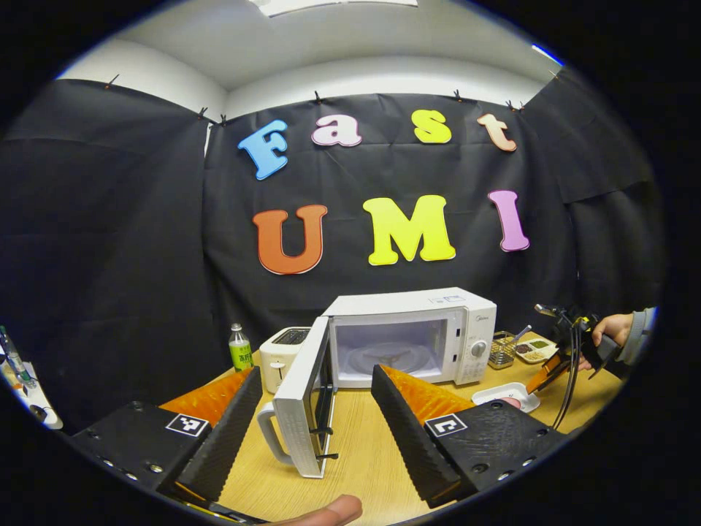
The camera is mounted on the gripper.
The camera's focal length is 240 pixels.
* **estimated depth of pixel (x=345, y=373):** 19.8 in
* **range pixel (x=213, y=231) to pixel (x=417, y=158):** 36.7 in
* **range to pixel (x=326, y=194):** 35.5 in
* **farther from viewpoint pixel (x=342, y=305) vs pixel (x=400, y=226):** pixel (x=400, y=226)
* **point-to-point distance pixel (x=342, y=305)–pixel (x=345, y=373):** 7.6 in
